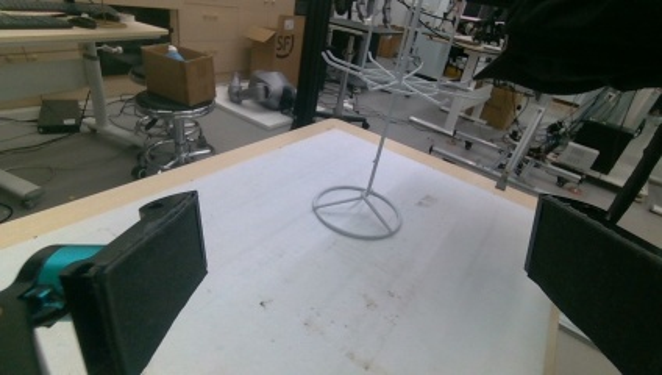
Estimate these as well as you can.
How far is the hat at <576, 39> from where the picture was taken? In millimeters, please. 334 millimeters.
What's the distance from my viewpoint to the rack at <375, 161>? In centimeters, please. About 48 centimeters from the camera.
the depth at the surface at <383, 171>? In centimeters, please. Approximately 67 centimeters.
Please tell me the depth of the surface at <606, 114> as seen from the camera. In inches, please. Its depth is about 111 inches.
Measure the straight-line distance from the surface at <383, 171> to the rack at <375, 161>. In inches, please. 8 inches or so.
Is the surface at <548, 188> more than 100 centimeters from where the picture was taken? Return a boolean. True
